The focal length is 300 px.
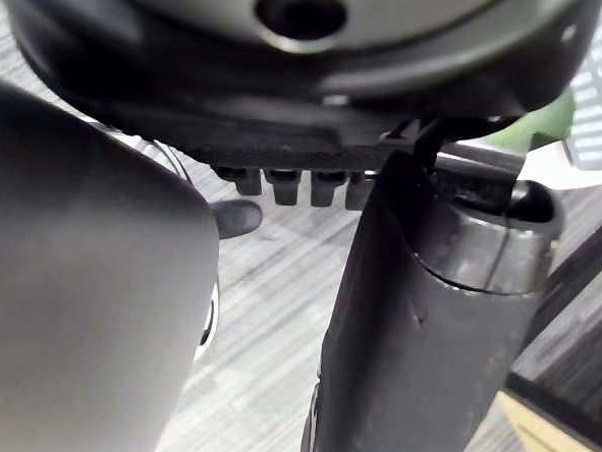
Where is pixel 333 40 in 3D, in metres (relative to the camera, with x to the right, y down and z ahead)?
(0.005, -0.026, 0.045)

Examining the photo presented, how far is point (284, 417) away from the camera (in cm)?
67.7

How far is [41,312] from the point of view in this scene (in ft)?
0.300

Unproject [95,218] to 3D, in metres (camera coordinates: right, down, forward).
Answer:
(-0.068, -0.002, 0.107)

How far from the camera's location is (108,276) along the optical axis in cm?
11.0

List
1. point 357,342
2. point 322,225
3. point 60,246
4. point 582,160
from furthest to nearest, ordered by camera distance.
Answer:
1. point 322,225
2. point 582,160
3. point 60,246
4. point 357,342

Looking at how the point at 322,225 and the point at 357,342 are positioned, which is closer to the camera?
the point at 357,342

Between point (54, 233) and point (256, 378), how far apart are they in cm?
65.8

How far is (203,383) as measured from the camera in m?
0.645

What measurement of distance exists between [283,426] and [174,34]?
800 millimetres

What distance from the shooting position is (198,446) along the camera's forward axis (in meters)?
0.653

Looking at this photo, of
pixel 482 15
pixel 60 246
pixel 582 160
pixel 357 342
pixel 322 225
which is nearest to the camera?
pixel 482 15

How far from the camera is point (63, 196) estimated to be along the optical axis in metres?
0.098

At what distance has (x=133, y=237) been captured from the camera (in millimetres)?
119

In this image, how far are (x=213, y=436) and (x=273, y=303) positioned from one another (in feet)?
1.067

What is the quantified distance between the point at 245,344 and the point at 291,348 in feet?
0.333

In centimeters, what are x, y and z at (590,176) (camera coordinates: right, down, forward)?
(32.1, -5.5, 32.0)

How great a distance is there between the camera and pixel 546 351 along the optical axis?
28.82 inches

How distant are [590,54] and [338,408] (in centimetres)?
38.8

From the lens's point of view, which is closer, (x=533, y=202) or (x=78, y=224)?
(x=533, y=202)

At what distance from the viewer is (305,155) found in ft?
0.255

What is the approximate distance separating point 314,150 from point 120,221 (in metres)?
0.084

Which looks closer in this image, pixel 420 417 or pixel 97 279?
pixel 420 417
